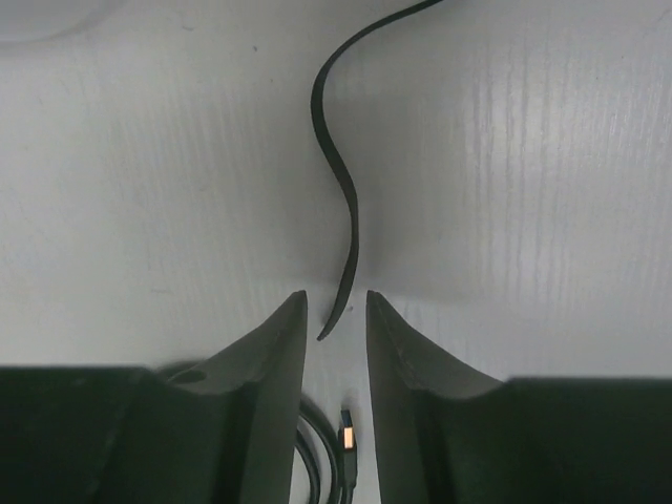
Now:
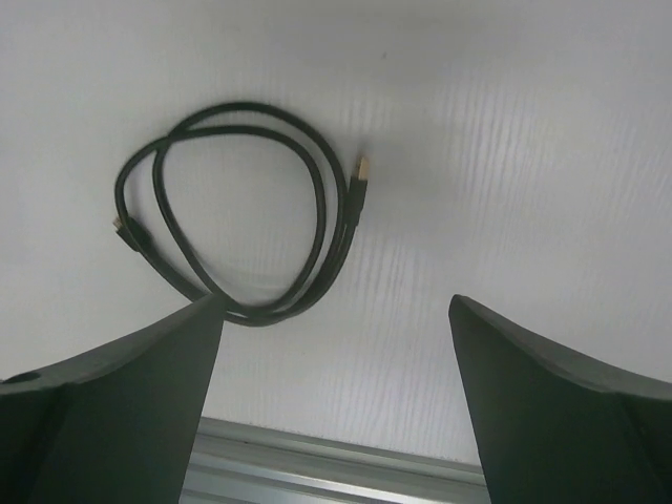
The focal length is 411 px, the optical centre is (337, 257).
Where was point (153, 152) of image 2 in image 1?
hidden
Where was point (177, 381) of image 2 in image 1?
on the gripper
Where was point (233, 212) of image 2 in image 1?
hidden
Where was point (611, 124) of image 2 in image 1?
out of view
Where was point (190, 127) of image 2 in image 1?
hidden
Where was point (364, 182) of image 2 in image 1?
[353, 449]
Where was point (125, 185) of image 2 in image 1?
hidden
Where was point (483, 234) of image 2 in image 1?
hidden
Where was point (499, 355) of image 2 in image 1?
on the gripper
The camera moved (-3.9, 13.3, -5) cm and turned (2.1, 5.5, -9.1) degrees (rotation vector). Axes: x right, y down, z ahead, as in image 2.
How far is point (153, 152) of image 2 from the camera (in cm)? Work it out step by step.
Match in image 1: hidden, so can't triangulate
Estimated depth ≈ 25.2 cm
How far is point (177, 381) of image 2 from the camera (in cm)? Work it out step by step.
Match in image 1: it moves with the camera, so can't triangulate
Estimated depth ≈ 10.7 cm
